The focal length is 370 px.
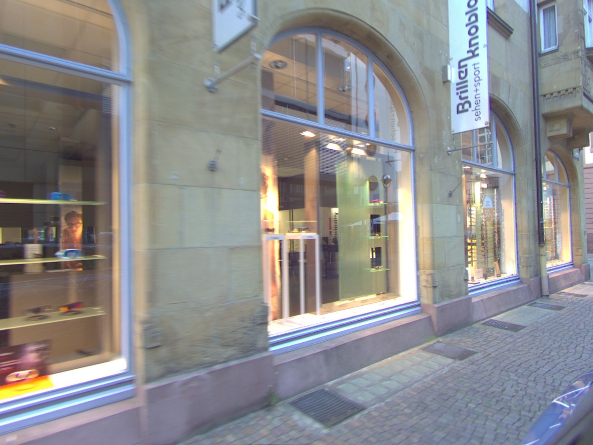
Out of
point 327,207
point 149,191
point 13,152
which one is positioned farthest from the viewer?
point 327,207

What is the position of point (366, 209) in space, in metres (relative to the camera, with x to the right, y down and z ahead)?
(0.99, -0.18, 5.31)

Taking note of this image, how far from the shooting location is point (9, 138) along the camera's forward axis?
279 inches

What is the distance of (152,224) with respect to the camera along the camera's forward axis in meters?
2.51

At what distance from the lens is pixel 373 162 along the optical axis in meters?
5.56

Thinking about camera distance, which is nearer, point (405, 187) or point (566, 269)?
point (405, 187)

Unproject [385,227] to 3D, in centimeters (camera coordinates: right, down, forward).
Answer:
(127, 7, 543)

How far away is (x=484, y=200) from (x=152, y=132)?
22.2ft

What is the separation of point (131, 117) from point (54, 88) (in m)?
0.55

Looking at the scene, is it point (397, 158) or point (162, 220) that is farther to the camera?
point (397, 158)

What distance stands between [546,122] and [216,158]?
866 centimetres

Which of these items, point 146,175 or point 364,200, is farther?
point 364,200

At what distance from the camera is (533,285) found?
7.73 metres

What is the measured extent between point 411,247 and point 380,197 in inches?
32.1

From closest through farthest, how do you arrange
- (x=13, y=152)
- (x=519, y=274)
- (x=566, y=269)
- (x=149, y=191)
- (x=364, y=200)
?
(x=149, y=191), (x=364, y=200), (x=519, y=274), (x=13, y=152), (x=566, y=269)

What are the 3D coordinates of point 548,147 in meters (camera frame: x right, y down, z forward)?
(6.02, -1.73, 9.29)

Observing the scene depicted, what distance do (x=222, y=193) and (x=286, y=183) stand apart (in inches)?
418

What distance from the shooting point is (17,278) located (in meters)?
3.10

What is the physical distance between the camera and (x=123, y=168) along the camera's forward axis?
2586 mm

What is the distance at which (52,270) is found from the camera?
335 centimetres

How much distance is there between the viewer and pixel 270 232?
11.9ft

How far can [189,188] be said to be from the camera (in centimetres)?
271

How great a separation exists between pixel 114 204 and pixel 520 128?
7867 millimetres
